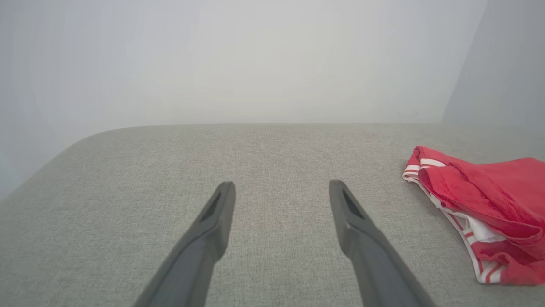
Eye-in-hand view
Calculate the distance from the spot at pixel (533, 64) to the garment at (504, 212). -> 862 mm
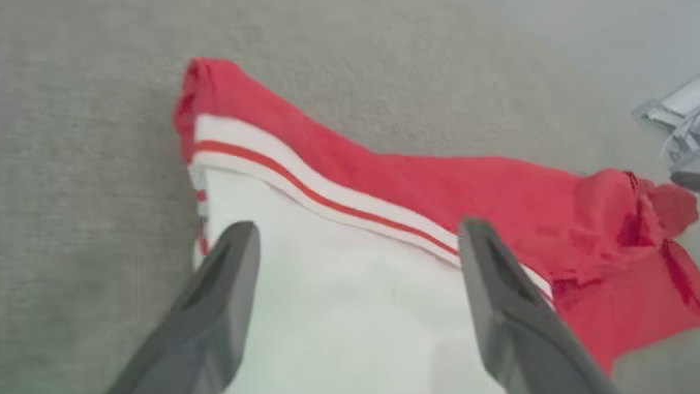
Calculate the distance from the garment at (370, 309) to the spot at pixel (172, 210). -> 81 mm
